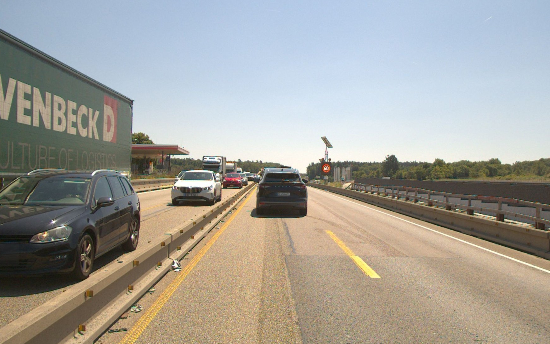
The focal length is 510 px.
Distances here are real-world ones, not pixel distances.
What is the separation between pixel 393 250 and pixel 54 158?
8.31 metres

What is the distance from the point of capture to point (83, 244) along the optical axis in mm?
7118

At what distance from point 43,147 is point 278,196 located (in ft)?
24.6

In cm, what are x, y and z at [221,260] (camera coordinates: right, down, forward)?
(-94, 146, 892)

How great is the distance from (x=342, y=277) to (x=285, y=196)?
9.35 metres

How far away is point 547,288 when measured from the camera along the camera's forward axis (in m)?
6.95

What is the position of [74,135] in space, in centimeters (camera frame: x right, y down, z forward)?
(-537, -93, 1379)

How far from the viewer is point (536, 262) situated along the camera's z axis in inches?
368

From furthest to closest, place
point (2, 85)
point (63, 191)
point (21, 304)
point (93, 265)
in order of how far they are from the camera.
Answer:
point (2, 85) → point (63, 191) → point (93, 265) → point (21, 304)

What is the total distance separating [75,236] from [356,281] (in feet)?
13.0

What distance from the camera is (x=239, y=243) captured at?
35.5 ft

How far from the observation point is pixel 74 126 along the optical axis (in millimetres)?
13688

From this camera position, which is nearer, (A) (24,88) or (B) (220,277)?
(B) (220,277)

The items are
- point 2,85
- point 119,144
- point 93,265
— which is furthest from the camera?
point 119,144

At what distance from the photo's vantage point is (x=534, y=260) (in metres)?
9.59

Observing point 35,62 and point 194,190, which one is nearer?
point 35,62

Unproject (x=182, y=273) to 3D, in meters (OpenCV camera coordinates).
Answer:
(-1.40, 1.46, 7.71)

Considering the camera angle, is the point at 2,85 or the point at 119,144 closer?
the point at 2,85

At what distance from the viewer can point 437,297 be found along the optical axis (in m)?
6.27

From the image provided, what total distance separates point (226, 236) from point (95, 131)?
5965 mm

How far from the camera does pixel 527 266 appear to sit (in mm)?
8819

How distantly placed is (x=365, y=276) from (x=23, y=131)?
25.6 ft

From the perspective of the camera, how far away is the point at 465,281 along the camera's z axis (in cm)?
726
